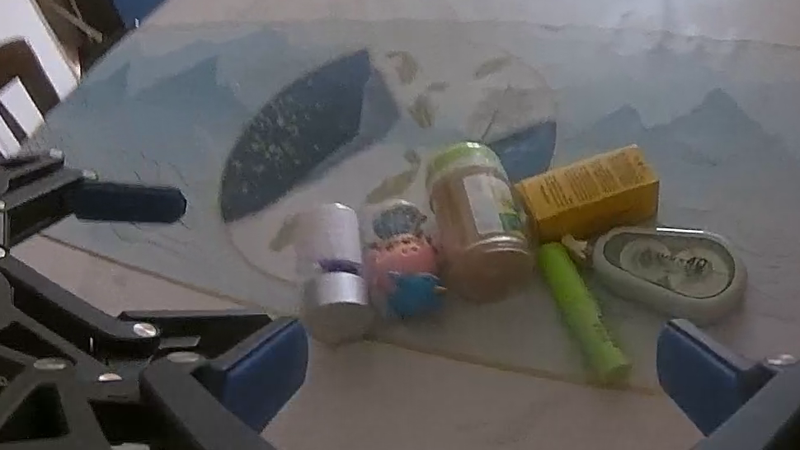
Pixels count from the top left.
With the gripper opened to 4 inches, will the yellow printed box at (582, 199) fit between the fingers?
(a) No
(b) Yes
b
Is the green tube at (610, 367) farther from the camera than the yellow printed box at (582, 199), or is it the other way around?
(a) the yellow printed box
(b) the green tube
a
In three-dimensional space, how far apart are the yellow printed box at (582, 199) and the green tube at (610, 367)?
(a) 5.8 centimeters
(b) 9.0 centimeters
b
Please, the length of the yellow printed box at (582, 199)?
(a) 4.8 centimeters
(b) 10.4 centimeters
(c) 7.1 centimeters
c
